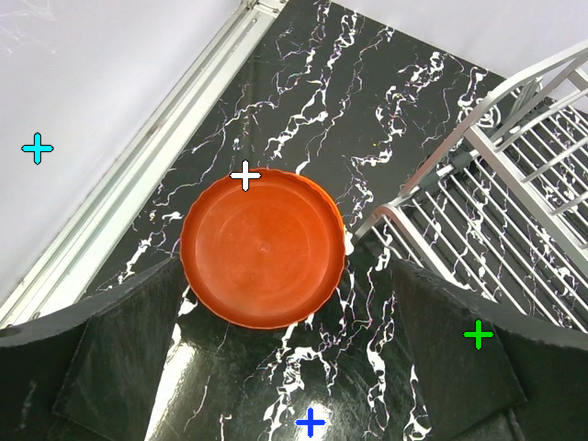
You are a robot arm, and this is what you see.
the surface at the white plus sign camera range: 40.6 centimetres
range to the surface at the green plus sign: 8.3 centimetres
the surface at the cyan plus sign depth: 35.2 centimetres
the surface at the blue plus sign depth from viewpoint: 36.2 centimetres
